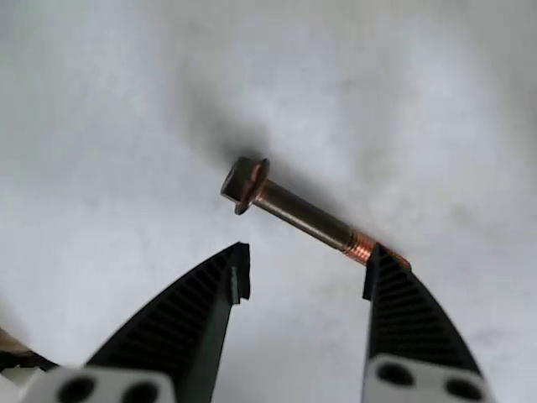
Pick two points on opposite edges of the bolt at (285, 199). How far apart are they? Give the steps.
Real size ≈ 5.0 cm
Edges: (226, 176), (352, 226)
Apparent size = sqrt((352 - 226)^2 + (226 - 176)^2) = 136 px
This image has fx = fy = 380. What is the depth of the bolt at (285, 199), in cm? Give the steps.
Depth = focal length * real size / apparent size = 380 * 5.0 / 136 = 14.0 cm
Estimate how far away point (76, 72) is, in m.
0.133
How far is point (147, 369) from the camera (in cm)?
8.1
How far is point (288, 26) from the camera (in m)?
0.117
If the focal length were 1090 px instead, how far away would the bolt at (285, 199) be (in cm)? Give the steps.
Depth = focal length * real size / apparent size = 1090 * 5.0 / 136 = 40.1 cm
